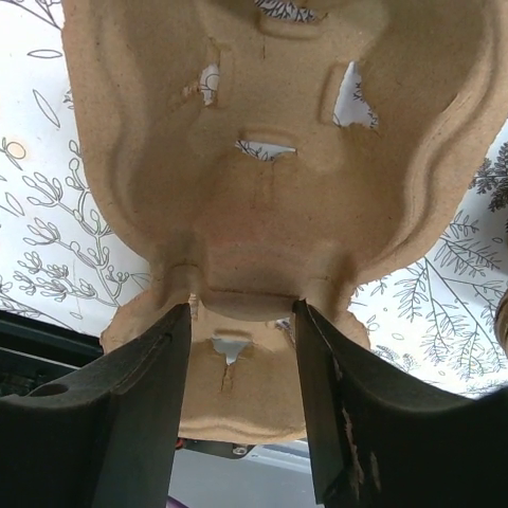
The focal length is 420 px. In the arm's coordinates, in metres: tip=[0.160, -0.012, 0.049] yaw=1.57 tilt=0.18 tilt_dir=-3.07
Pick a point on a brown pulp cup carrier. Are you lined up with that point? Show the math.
Brown pulp cup carrier: at (245, 233)
Where the gripper would land: (243, 312)
Offset right in the image ≈ 0.001 m
Offset up in the image ≈ 0.030 m
Image right, in the arm's axes = (cos(yaw), sin(yaw)) = (cos(1.57), sin(1.57)) = (0.001, 1.000)
Image up, in the arm's axes = (-sin(yaw), cos(yaw)) = (-1.000, 0.001)
Move = offset right × image right + offset up × image up = 0.001 × (0.001, 1.000) + 0.030 × (-1.000, 0.001) = (-0.030, 0.001) m
Target = tip + move = (0.160, -0.012) + (-0.030, 0.001) = (0.130, -0.011) m
Length of the move = √((-0.030)² + 0.001²) = 0.030 m
Lined up (within 0.02 m)? 0.030 ≥ 0.02, so no
